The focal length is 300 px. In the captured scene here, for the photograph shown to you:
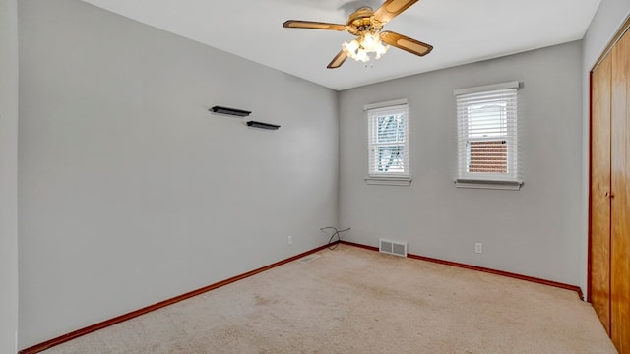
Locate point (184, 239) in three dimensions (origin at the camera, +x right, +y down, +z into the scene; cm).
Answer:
(-129, 62, 294)

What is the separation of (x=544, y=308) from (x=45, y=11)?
15.3 ft

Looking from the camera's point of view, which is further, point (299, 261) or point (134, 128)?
point (299, 261)

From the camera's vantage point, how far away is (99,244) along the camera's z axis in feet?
7.81

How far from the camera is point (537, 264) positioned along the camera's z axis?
3248mm

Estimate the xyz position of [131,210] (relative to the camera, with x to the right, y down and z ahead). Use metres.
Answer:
(-1.59, 0.29, 2.56)

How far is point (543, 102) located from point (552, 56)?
48 cm

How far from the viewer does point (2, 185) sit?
5.31ft

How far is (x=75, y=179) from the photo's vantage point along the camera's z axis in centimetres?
225

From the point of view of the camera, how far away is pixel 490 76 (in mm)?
3494

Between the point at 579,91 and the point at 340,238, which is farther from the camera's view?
the point at 340,238

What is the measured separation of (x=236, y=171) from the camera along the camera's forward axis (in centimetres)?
341

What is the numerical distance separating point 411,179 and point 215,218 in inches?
104

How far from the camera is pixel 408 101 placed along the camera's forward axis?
4.13 m

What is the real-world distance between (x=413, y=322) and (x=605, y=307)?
141 cm

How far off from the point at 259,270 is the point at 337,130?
2554 millimetres

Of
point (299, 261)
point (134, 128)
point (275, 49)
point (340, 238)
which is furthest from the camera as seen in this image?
point (340, 238)

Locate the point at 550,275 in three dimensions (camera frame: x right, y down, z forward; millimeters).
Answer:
(2529, 1061, 3176)

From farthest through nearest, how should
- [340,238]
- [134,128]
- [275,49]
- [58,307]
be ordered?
[340,238]
[275,49]
[134,128]
[58,307]

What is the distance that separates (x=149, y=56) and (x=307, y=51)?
1565 mm

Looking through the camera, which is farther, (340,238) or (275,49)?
(340,238)

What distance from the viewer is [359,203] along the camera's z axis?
4707mm

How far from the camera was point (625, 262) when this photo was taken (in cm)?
183
